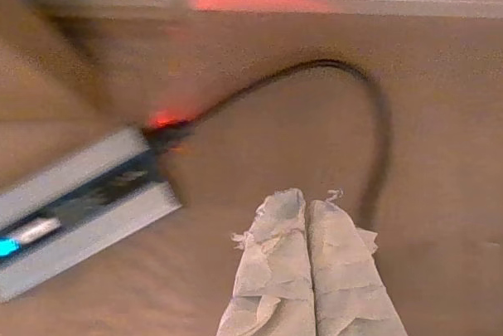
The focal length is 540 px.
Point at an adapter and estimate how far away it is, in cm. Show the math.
Position in the image: (99, 197)
Opposite edges: (44, 170), (90, 256)
Size in the image = √((90 - 44)² + (256 - 170)²) = 98 px
Physical size ≈ 10.0 cm
Depth = focal length · physical size / size in the image = 540 · 10.0 / 98 = 55.1 cm
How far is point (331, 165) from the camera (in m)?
0.603
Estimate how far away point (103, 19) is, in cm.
57.3
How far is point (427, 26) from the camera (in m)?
0.601
